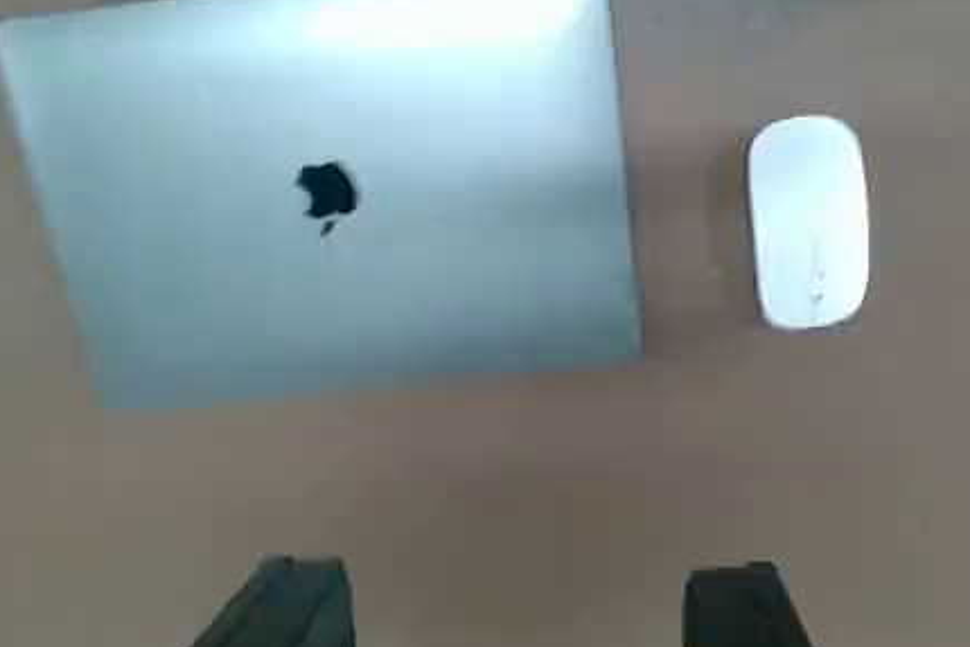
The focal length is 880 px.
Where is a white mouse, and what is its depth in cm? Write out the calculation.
Location: (806, 219)
Edge pixels: (801, 115), (810, 327)
Size in the image = √((810 - 801)² + (327 - 115)²) = 212 px
True size ≈ 11.2 cm
Depth = focal length × true size / size in the image = 880 × 11.2 / 212 = 46.5 cm
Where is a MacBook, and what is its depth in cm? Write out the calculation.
Location: (325, 100)
Edge pixels: (44, 216), (620, 152)
Size in the image = √((620 - 44)² + (216 - 152)²) = 580 px
True size ≈ 30.4 cm
Depth = focal length × true size / size in the image = 880 × 30.4 / 580 = 46.1 cm
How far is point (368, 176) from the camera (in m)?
0.448
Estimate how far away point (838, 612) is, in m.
0.533
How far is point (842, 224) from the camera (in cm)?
45.4
